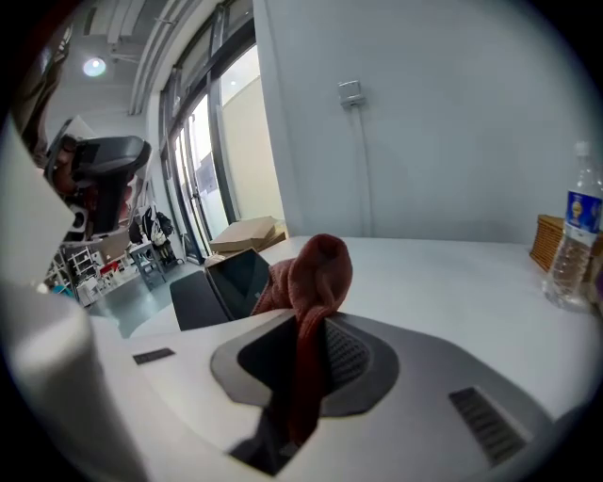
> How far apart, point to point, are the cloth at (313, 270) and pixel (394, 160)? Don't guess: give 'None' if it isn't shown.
approx. 47.9 centimetres
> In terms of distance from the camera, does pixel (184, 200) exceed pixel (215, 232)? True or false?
true
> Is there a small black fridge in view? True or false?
false
